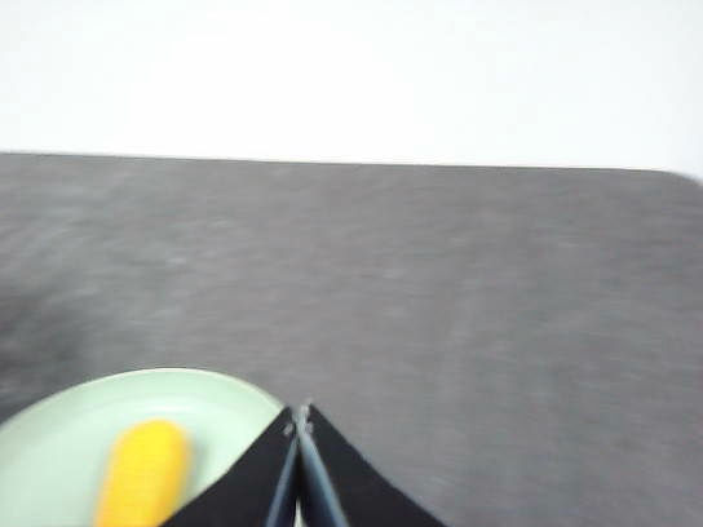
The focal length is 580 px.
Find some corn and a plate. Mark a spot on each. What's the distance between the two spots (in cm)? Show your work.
Corn: pixel (144, 474), depth ≈ 30.3 cm
Plate: pixel (20, 466), depth ≈ 34.7 cm
Difference across the image ≈ 8.5 cm
Depth difference = 34.7 - 30.3 = 4.4 cm
Distance = sqrt(difference across the image^2 + depth difference^2) = sqrt(8.5^2 + 4.4^2) = 9.6 cm
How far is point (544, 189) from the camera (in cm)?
68.1
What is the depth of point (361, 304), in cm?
49.6
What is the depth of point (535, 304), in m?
0.487
